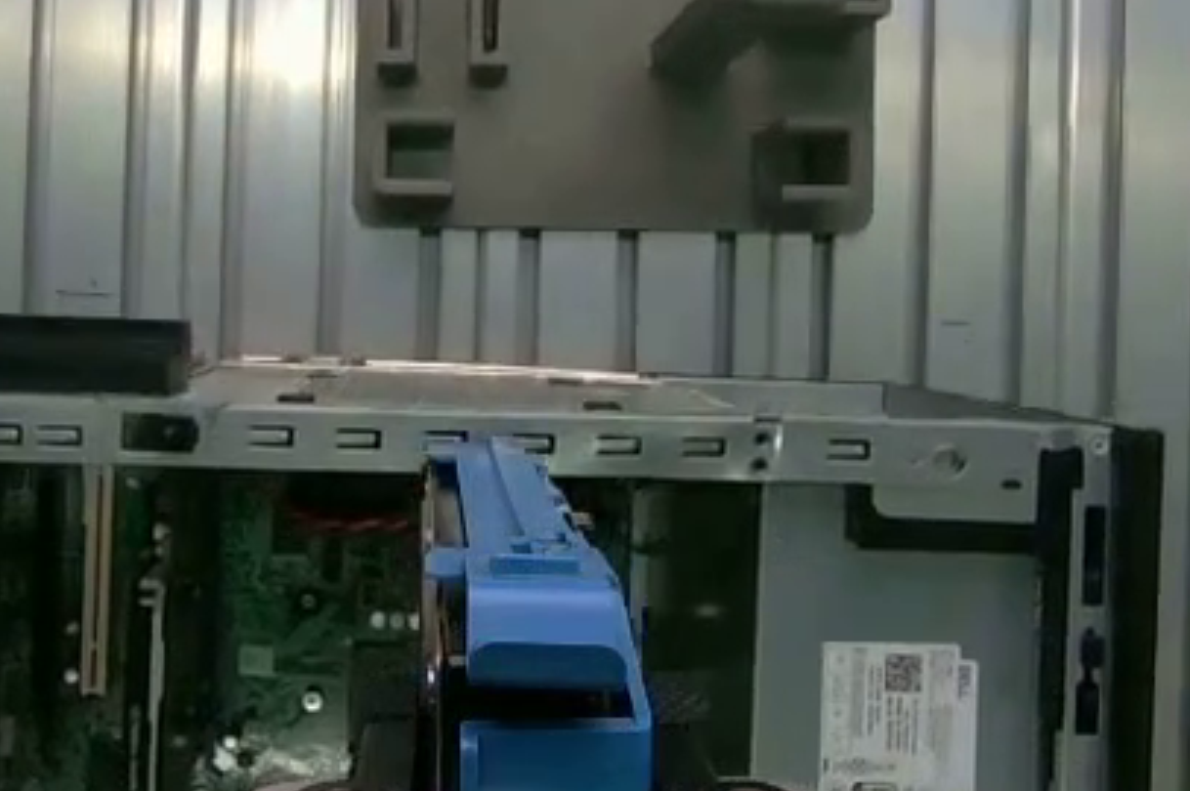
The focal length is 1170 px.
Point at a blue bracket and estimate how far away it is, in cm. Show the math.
Location: (555, 722)
Opposite edges: (461, 713), (645, 698)
Span in the image = √((645 − 461)² + (713 − 698)²) = 185 px
Actual span ≈ 2.1 cm
Distance from the camera = focal length × actual span / span in the image = 1170 × 2.1 / 185 = 13.3 cm
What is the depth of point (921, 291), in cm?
47.5
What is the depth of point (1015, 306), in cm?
47.5
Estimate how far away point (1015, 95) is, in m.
0.478
